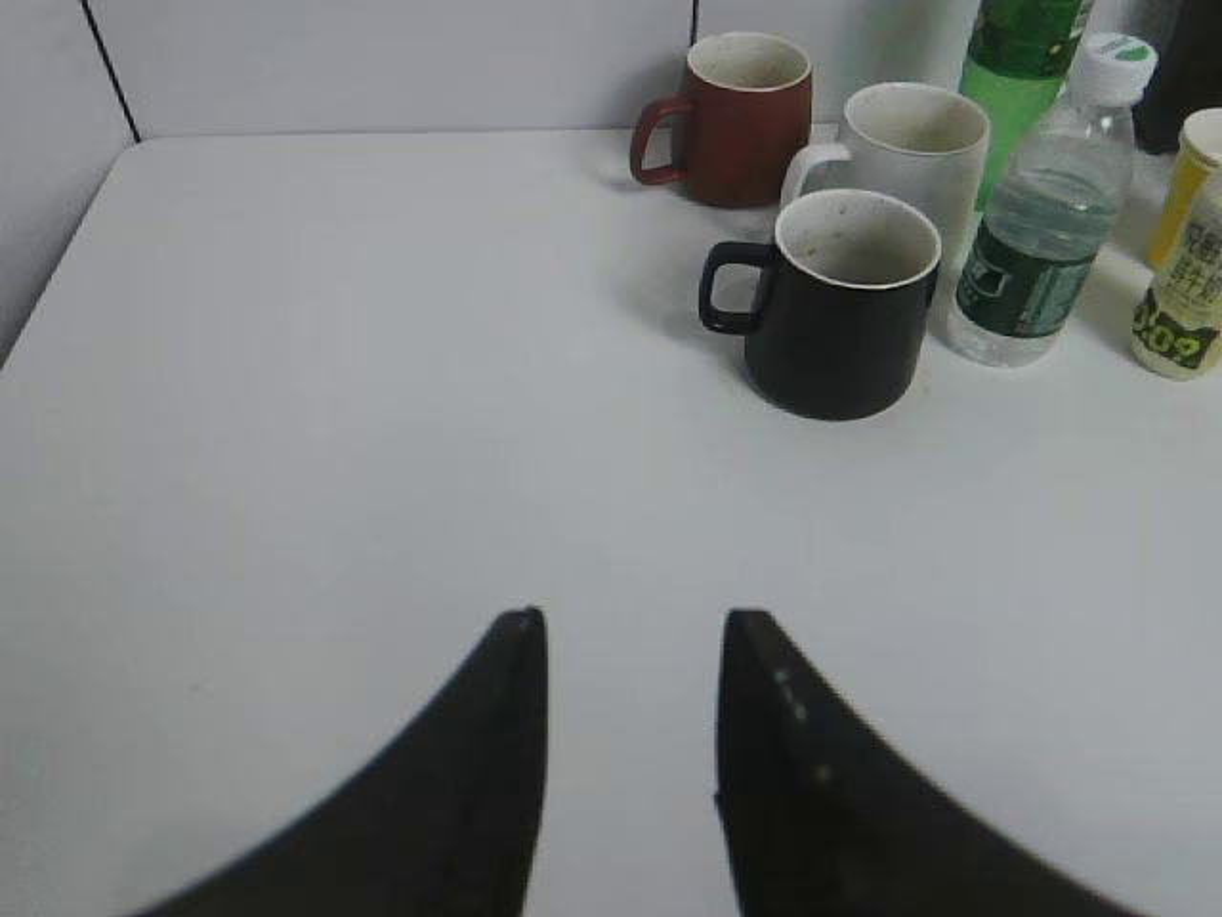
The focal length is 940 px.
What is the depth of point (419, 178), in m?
0.63
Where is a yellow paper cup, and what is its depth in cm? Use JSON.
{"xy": [1198, 157], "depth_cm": 52.5}
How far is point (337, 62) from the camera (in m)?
0.63
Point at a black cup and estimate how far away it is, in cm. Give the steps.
Pixel: (833, 329)
Edges: (789, 410), (839, 190)
Apparent size = √((839 - 789)² + (410 - 190)²) = 226 px
Physical size ≈ 11.5 cm
Depth = focal length · physical size / apparent size = 940 · 11.5 / 226 = 47.8 cm
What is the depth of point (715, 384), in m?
0.50
